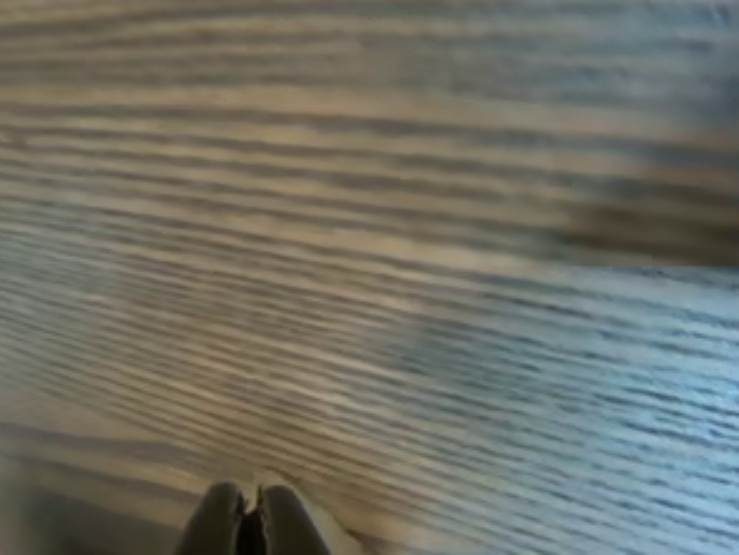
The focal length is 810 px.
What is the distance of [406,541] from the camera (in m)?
0.148

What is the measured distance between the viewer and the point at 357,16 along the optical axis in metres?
0.106

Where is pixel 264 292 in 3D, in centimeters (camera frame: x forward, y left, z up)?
(13.7, 1.8, -0.2)

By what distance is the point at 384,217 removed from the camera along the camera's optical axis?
118 mm

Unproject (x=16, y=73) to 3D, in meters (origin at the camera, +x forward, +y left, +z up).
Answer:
(0.143, 0.067, 0.039)

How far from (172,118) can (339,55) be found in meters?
0.035

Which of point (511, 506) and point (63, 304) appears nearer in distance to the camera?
point (511, 506)

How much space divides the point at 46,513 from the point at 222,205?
133mm

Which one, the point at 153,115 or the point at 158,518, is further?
the point at 158,518

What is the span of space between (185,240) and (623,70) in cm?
7.9

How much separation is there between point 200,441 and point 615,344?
9.0 cm

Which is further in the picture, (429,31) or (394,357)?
(394,357)

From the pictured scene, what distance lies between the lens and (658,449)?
4.52 inches

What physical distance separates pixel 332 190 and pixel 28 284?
89 mm

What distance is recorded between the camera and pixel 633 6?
9.0 centimetres

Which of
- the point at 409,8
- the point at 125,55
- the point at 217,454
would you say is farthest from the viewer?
the point at 217,454

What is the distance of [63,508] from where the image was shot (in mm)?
211

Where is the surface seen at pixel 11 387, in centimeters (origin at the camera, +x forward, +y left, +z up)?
(19.6, 9.1, -2.8)

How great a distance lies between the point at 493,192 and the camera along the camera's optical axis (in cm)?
10.8

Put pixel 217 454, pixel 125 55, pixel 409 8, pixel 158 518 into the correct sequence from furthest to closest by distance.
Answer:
pixel 158 518
pixel 217 454
pixel 125 55
pixel 409 8

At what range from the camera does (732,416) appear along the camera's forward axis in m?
0.108

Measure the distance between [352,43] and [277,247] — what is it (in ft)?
0.123

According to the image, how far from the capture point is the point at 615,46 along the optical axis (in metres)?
0.093
